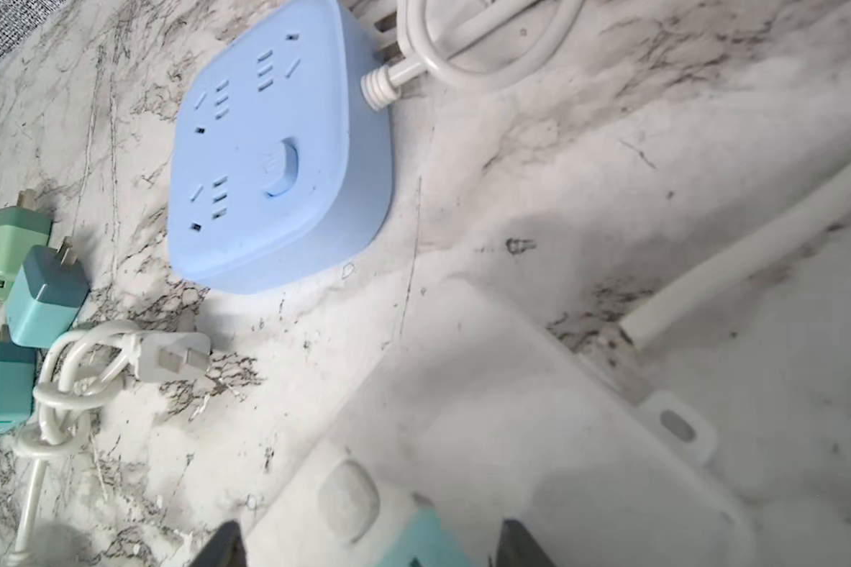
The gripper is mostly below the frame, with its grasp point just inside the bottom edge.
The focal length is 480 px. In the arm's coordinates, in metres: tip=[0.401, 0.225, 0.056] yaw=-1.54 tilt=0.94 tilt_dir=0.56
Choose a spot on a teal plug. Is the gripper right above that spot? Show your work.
Teal plug: pixel (47, 298)
Where the gripper would land: (416, 545)
Offset right in the picture ≈ -0.249 m
Offset up in the picture ≈ 0.094 m
Picture right, in the arm's axes = (cos(yaw), sin(yaw)) = (cos(-1.54), sin(-1.54)) = (0.031, -1.000)
Picture up, in the arm's axes = (-sin(yaw), cos(yaw)) = (1.000, 0.031)
Move = offset right · picture right + offset up · picture up = -0.249 · (0.031, -1.000) + 0.094 · (1.000, 0.031) = (0.086, 0.252) m
New position = tip + move = (0.401, 0.225) + (0.086, 0.252) = (0.487, 0.477) m
Distance to move = √(0.086² + 0.252²) = 0.266 m
Lined up (within 0.02 m)? 0.266 ≥ 0.02, so no
